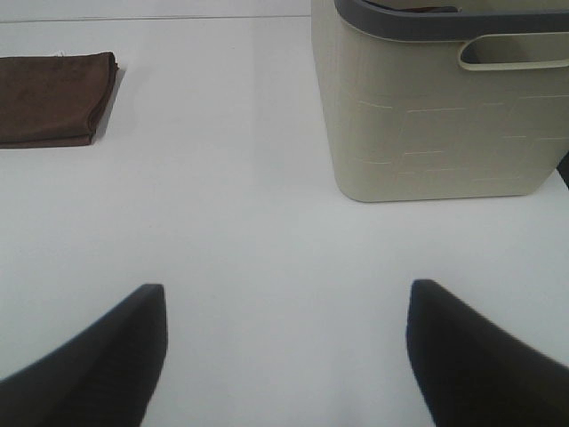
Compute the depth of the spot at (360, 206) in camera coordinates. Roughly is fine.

0.46 metres

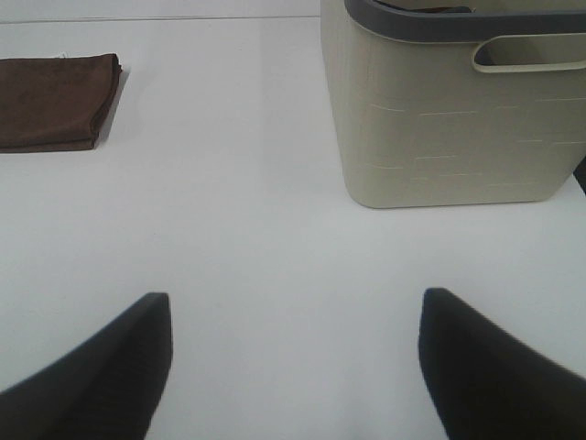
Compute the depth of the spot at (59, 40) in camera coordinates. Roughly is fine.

0.66 metres

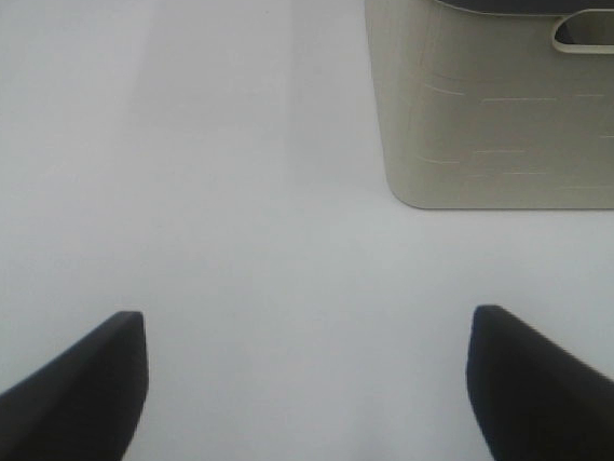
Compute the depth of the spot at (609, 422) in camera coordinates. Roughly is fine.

0.08 metres

